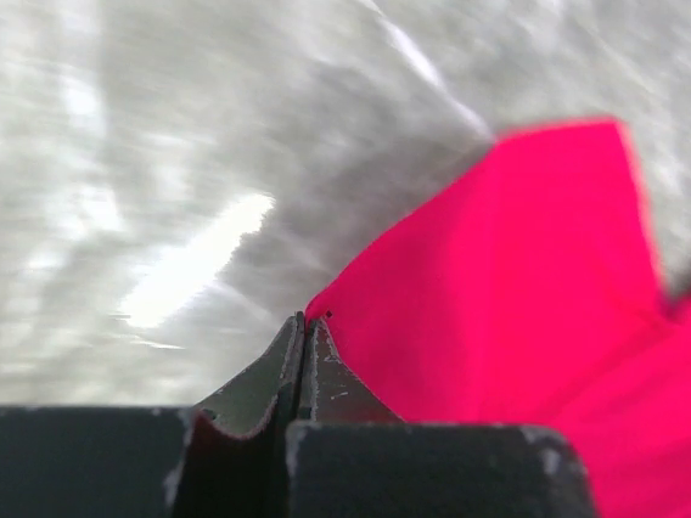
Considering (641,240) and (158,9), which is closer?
(158,9)

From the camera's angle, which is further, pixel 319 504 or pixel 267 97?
pixel 267 97

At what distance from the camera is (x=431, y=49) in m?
0.201

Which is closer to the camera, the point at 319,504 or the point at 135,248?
the point at 319,504

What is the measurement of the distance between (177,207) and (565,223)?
0.169m

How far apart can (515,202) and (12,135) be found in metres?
0.212

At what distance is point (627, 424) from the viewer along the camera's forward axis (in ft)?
0.751

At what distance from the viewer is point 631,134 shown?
0.215 m

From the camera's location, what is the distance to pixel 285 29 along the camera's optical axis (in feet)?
0.634

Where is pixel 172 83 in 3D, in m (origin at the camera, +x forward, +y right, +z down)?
(0.191, -0.070, -0.071)

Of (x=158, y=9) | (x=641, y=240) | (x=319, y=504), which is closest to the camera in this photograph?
(x=319, y=504)

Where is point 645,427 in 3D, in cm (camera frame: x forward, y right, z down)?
(23.0, 14.4, 8.1)

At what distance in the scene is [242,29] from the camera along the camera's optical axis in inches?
7.54

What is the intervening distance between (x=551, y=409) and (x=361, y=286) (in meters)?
0.109

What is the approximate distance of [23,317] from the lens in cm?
19.8

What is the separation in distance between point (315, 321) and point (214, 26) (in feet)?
0.428

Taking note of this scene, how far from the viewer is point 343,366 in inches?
3.99

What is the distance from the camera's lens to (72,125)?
7.46 inches

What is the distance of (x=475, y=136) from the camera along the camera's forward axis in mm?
208

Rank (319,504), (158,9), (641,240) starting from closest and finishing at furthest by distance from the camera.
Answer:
(319,504), (158,9), (641,240)

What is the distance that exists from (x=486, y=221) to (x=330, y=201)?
0.069m

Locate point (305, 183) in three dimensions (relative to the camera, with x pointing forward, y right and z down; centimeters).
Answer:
(20.3, -1.7, -3.2)

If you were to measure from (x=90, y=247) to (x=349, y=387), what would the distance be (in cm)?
15.5
